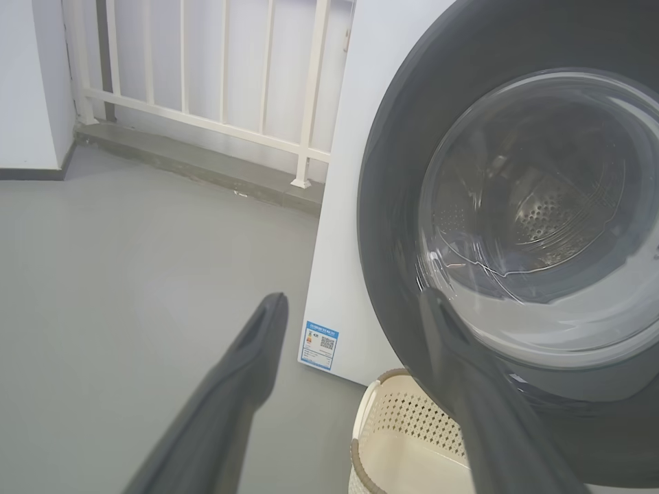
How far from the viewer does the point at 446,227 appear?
19.60 inches

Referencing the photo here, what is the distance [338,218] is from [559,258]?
34.1cm

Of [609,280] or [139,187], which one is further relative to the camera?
[139,187]

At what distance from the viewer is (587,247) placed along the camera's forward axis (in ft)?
1.455

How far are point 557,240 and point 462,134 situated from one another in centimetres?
21.3

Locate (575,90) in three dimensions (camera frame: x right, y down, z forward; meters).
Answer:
(0.296, -0.189, 0.363)

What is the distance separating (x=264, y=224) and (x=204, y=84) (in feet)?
1.903

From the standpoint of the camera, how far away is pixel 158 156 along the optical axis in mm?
1377

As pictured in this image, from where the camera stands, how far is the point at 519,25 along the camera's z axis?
335 millimetres

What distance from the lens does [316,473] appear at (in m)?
0.526

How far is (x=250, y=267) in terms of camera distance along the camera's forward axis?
96.5 centimetres

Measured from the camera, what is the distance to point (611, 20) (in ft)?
0.982

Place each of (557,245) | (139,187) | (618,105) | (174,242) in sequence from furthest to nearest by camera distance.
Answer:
1. (139,187)
2. (174,242)
3. (557,245)
4. (618,105)

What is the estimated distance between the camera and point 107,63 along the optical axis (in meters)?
1.346

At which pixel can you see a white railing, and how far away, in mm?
[225, 84], 1214 mm

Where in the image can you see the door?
(395, 238)

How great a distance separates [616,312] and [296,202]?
99.8 cm

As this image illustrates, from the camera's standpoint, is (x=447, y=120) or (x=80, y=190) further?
(x=80, y=190)

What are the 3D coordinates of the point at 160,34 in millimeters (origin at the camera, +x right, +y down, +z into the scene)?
(-604, -763, 1215)
